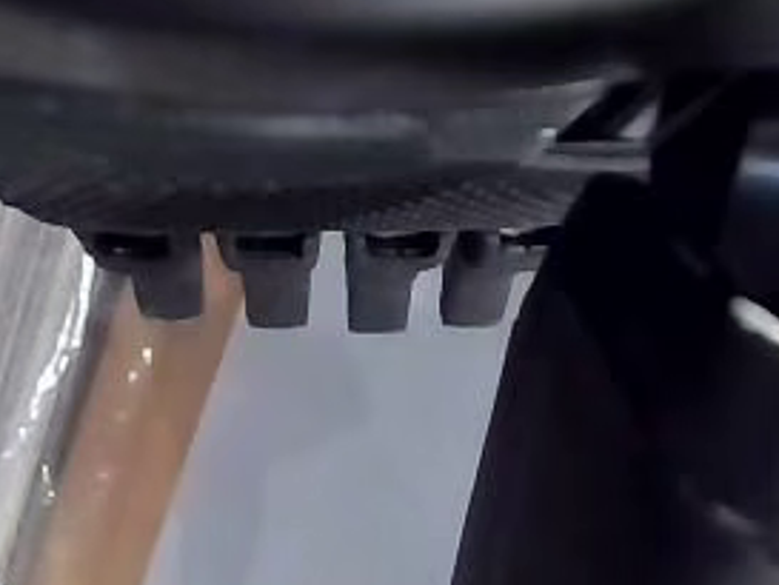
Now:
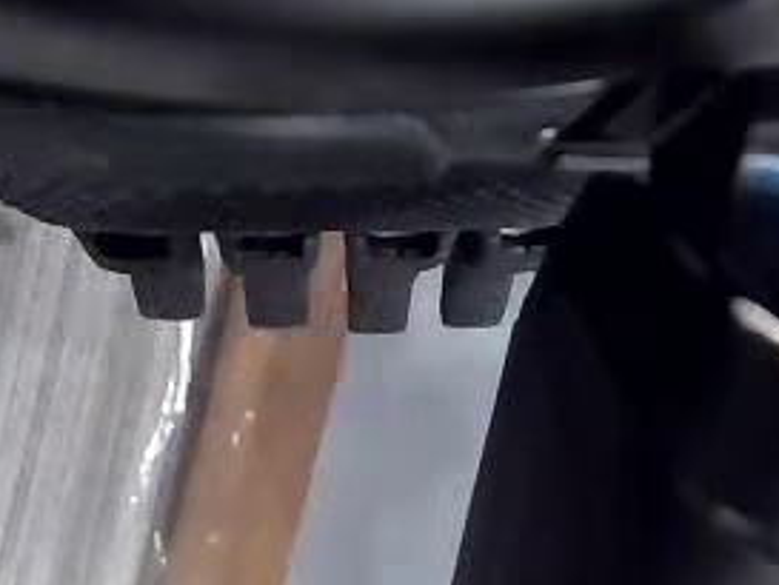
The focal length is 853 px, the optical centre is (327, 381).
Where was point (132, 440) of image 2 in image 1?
[24, 370]
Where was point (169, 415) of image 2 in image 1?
[65, 349]
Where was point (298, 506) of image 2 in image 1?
[182, 449]
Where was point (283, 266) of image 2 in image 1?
on the gripper
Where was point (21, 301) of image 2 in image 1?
out of view
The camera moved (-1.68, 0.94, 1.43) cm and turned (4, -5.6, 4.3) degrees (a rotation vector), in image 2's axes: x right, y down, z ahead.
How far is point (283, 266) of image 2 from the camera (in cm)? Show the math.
Same point in image 1: it moves with the camera, so can't triangulate
Estimated depth ≈ 15.2 cm
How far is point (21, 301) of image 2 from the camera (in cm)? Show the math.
Same point in image 1: out of view, so can't triangulate
Estimated depth ≈ 62.8 cm
